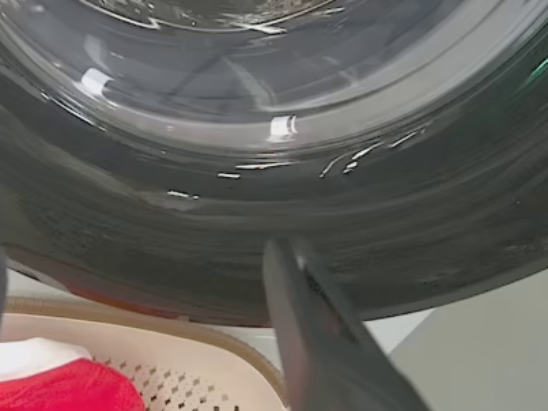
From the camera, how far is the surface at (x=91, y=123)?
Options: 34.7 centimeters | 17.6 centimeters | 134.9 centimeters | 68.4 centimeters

34.7 centimeters

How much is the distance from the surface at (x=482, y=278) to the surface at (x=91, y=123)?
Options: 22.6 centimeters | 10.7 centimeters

22.6 centimeters

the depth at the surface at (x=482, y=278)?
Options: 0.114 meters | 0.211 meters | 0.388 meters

0.388 meters

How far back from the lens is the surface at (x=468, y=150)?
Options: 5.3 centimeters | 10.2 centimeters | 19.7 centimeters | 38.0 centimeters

38.0 centimeters

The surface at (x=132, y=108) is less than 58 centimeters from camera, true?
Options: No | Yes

Yes

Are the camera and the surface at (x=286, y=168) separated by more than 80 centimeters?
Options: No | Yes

No

